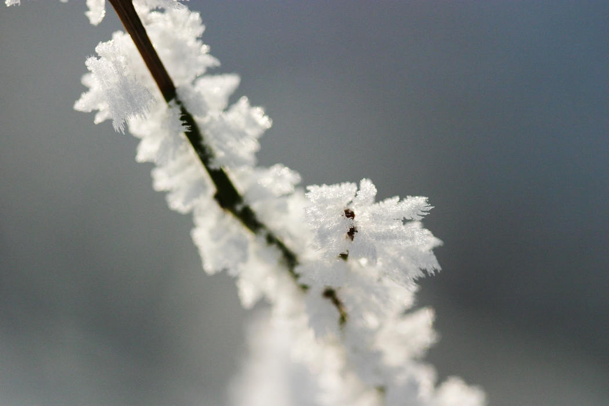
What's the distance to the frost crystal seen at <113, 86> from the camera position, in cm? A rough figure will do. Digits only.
5
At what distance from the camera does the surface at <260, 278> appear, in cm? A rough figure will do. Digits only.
6
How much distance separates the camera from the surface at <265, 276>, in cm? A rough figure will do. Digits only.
6
